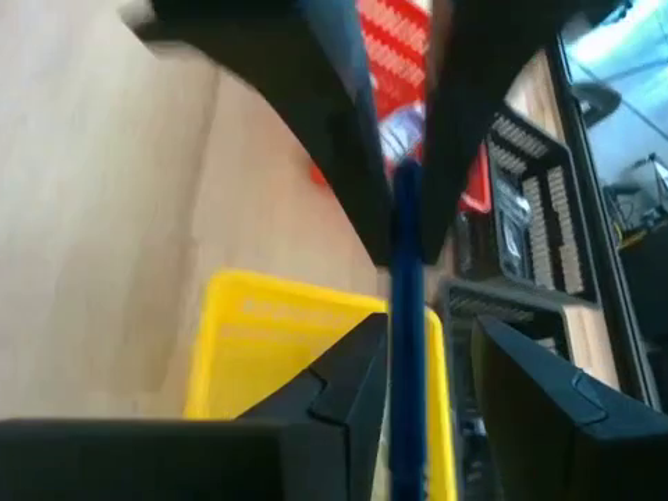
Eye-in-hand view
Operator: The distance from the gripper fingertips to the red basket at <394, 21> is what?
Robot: 28.4 centimetres
